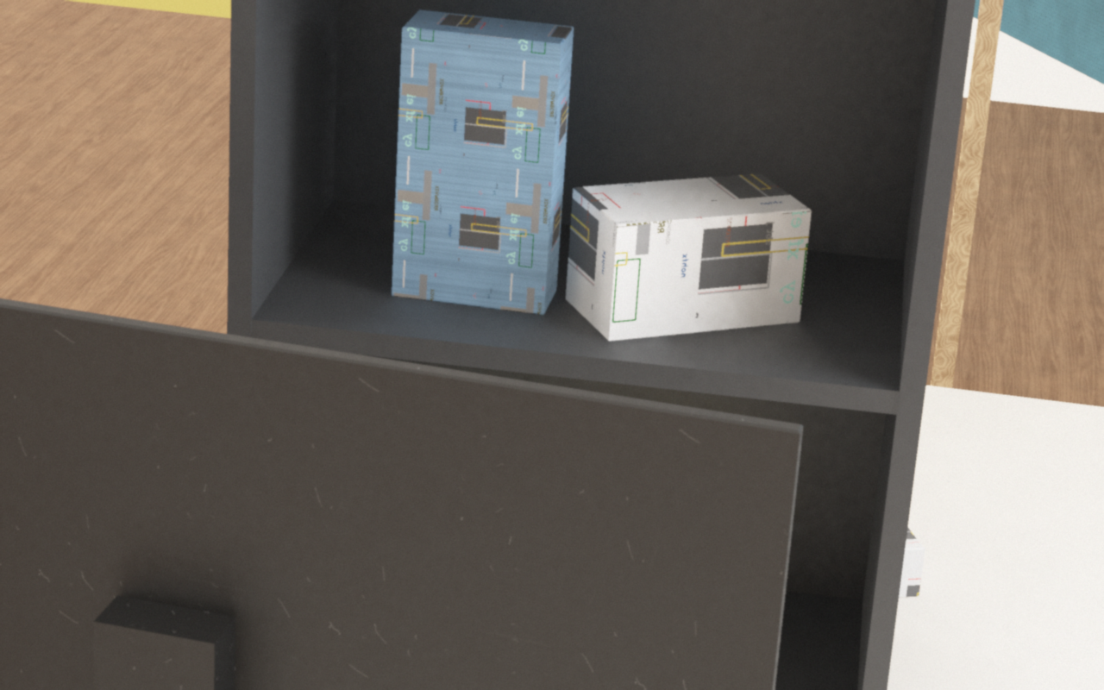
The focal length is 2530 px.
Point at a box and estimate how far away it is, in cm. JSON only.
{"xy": [686, 256], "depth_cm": 145.4}
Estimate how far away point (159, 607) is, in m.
1.09
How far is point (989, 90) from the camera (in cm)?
414.6
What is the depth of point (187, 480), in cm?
107.4
